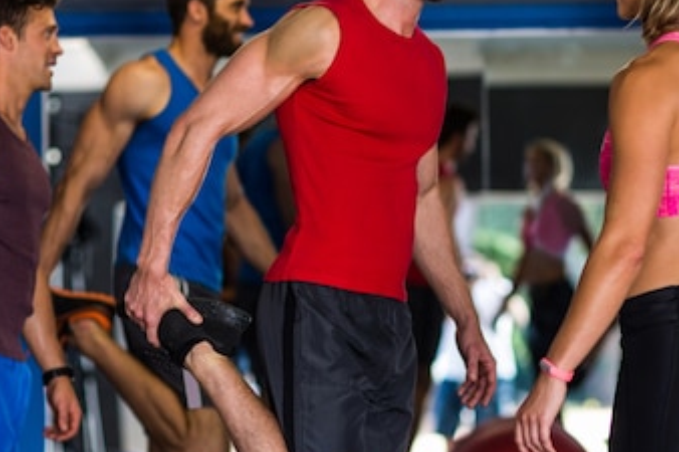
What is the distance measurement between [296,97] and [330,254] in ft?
1.07

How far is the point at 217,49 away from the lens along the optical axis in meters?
5.06

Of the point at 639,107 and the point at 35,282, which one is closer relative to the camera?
the point at 639,107

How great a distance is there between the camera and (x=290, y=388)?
3.43m

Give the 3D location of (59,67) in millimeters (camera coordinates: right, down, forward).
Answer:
(-1076, -611, 6537)

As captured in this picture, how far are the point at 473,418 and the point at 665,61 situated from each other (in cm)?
556

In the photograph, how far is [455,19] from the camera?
20.7 ft

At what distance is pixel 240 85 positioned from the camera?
3.34 meters

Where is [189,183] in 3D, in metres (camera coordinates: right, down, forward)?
(-0.29, -0.08, 3.33)

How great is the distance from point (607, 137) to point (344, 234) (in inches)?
23.6

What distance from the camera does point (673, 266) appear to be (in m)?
3.08

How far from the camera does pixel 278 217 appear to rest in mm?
6418

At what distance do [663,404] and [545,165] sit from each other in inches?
229

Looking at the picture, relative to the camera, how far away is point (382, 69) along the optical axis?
342cm

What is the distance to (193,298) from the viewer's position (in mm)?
3316

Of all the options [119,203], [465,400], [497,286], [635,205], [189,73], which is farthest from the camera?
[497,286]

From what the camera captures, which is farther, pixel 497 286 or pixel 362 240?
pixel 497 286

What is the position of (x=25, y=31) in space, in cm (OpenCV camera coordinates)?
(-81, -50, 438)

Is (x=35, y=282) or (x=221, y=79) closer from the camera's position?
(x=221, y=79)

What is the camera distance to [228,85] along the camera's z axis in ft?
11.0

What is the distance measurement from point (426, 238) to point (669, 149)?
92 cm

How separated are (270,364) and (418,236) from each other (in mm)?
567

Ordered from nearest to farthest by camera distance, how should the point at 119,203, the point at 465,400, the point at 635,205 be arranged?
1. the point at 635,205
2. the point at 465,400
3. the point at 119,203
